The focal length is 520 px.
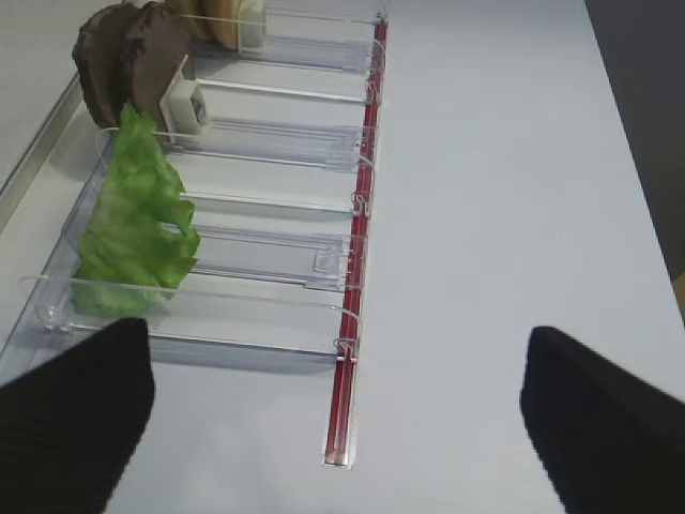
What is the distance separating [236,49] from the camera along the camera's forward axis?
1.465 ft

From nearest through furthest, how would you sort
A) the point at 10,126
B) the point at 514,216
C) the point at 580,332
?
the point at 580,332 < the point at 514,216 < the point at 10,126

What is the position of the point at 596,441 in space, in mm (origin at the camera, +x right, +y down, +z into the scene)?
(44, 35, 93)

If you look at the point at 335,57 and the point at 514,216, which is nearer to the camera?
the point at 514,216

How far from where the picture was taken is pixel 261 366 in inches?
11.53

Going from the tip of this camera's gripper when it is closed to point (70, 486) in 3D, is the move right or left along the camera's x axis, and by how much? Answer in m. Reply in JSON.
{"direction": "left", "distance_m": 0.046}

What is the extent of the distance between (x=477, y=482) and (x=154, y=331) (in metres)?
0.19

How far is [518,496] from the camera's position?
26.0 centimetres

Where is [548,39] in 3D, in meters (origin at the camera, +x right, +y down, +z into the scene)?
(0.189, -0.188, 0.490)

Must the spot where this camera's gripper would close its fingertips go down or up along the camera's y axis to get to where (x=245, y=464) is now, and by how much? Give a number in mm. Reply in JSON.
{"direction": "down", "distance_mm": 86}

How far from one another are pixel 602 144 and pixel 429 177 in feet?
0.47

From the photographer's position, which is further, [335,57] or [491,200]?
[335,57]

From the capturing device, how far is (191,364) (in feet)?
0.96

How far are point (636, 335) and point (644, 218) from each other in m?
0.10

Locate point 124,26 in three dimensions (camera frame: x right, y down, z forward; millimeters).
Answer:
(-138, -134, 330)

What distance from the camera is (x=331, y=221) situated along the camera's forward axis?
355mm

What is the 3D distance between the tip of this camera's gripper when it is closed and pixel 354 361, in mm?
180

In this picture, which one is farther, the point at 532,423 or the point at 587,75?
the point at 587,75

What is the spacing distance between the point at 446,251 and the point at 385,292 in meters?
0.05

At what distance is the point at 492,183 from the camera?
381mm

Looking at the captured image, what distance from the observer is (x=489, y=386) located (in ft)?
0.96

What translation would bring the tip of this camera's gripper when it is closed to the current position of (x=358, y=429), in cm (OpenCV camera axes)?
(0.7, 7.4, 15.3)

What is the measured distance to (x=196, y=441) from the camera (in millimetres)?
268

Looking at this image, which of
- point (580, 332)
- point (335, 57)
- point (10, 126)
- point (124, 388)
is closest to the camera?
point (124, 388)

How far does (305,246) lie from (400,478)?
0.15 meters

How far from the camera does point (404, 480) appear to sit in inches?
10.31

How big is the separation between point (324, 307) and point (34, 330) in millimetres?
165
